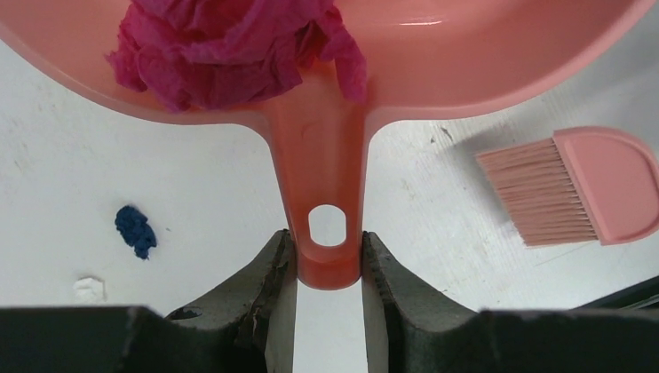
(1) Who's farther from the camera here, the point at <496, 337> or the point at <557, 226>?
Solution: The point at <557, 226>.
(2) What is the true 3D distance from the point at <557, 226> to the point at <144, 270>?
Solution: 0.434 meters.
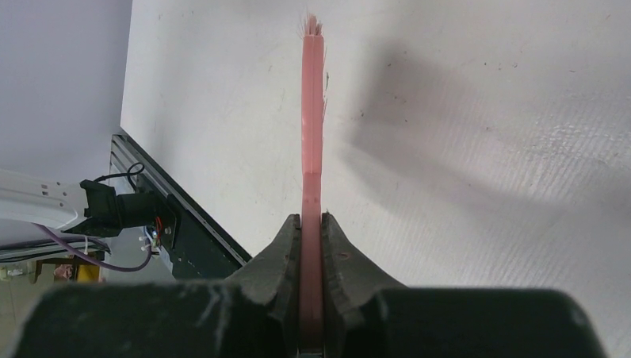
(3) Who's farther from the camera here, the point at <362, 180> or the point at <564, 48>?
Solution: The point at <362, 180>.
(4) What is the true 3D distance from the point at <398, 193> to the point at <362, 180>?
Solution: 0.038 meters.
